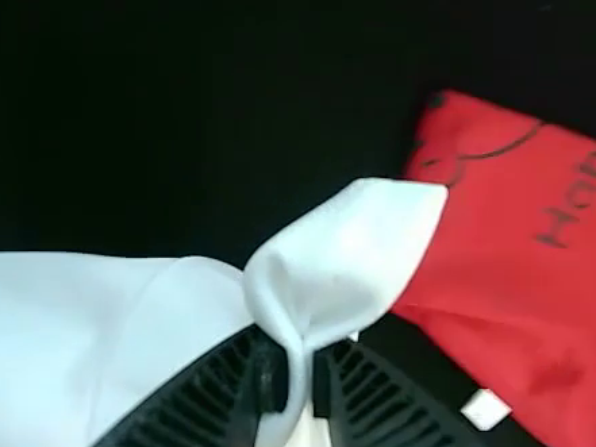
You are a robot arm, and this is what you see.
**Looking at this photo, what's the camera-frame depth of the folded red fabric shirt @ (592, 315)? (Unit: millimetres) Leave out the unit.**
280

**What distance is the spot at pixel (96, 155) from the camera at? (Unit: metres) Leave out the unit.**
0.294

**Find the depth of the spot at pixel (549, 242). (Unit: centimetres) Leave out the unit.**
28.6

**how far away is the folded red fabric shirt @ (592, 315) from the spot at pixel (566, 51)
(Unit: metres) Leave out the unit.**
0.140

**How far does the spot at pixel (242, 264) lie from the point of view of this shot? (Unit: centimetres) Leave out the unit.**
28.9

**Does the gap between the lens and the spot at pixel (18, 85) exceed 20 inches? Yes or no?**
no

